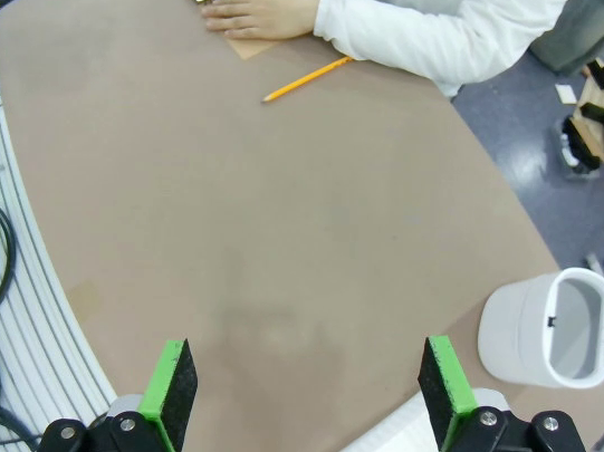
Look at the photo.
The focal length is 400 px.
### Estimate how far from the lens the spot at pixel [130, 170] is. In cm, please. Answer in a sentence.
Relative to the camera, the spot at pixel [130, 170] sits at a depth of 48.5 centimeters.

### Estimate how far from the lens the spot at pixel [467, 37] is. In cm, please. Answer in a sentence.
Relative to the camera, the spot at pixel [467, 37] sits at a depth of 49.7 centimeters.

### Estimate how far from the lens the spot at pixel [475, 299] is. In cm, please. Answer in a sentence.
Relative to the camera, the spot at pixel [475, 299] sits at a depth of 49.2 centimeters.

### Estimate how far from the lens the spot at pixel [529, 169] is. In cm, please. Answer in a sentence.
Relative to the camera, the spot at pixel [529, 169] sits at a depth of 160.0 centimeters.

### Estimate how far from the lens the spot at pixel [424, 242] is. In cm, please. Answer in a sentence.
Relative to the camera, the spot at pixel [424, 242] sits at a depth of 50.4 centimeters.

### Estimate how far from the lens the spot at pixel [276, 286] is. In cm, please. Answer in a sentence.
Relative to the camera, the spot at pixel [276, 286] sits at a depth of 46.9 centimeters.

